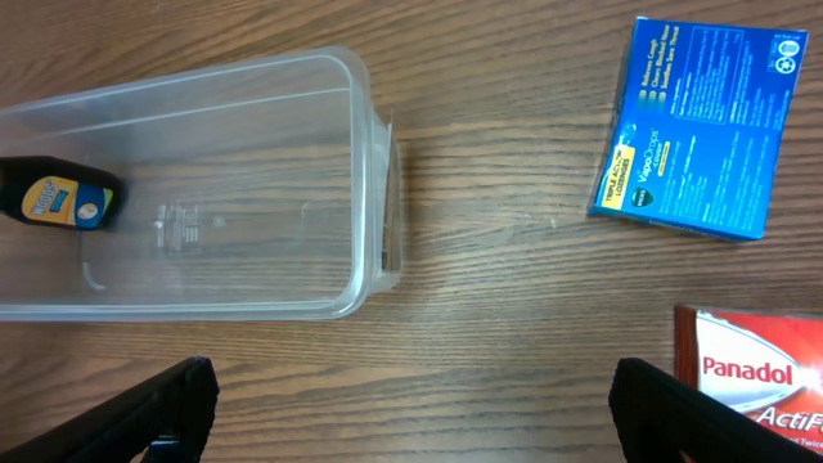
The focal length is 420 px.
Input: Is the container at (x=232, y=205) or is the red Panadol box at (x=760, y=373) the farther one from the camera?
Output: container
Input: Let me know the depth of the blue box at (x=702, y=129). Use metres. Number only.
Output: 0.219
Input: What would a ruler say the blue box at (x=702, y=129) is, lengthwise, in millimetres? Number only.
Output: 114
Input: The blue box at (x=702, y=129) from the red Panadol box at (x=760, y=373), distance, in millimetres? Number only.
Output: 126
